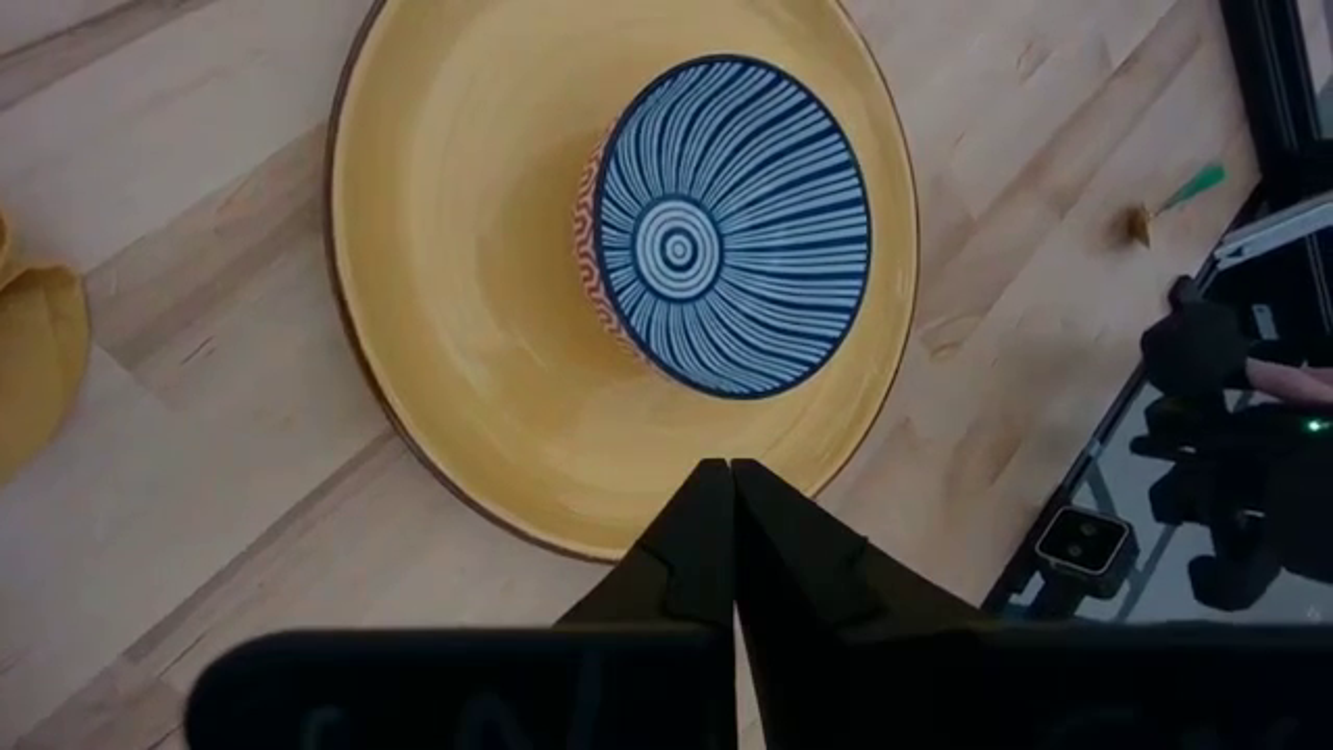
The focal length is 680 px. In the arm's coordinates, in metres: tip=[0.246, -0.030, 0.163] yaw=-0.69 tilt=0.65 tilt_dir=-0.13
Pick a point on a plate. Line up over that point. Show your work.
Plate: at (480, 417)
Spot straight below the gripper: (462, 428)
Gap right in the image ≈ 0.007 m
Gap up in the image ≈ 0.004 m
Image right, in the arm's axes = (cos(yaw), sin(yaw)) = (cos(-0.69), sin(-0.69)) = (0.771, -0.637)
Image up, in the arm's axes = (-sin(yaw), cos(yaw)) = (0.637, 0.771)
Move = gap right × image right + gap up × image up = 0.007 × (0.771, -0.637) + 0.004 × (0.637, 0.771) = (0.008, -0.001) m
Goal = tip + move = (0.246, -0.030) + (0.008, -0.001) = (0.254, -0.031) m
Distance to move = √(0.008² + (-0.001)²) = 0.008 m
Lined up before the move (within 0.02 m)? 0.008 < 0.02, so yes
